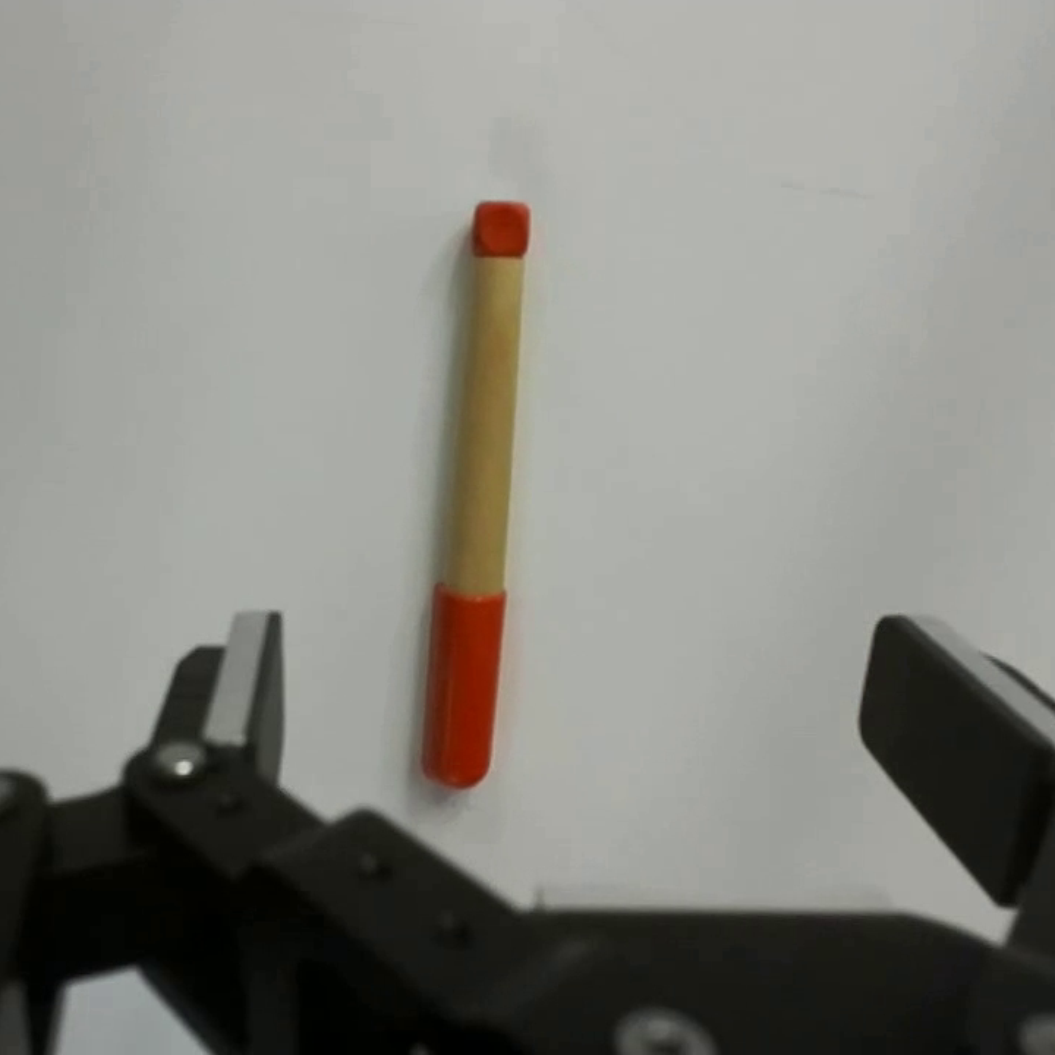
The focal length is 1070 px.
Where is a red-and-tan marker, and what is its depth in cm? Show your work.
Position in the image: (488, 469)
Edges: (452, 787), (506, 202)
Size in the image = √((506 − 452)² + (787 − 202)²) = 587 px
True size ≈ 13.8 cm
Distance from the camera = focal length × true size / size in the image = 1070 × 13.8 / 587 = 25.2 cm
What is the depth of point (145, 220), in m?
0.26
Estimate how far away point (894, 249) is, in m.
0.24
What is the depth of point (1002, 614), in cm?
25.5
